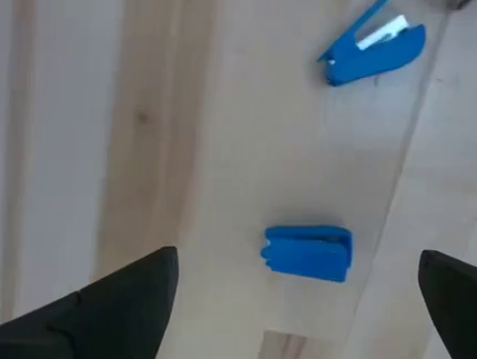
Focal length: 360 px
**Question:** width check, the small blue stapler at pixel (307, 252) vs 1 cm: is it wider
**Answer:** Yes.

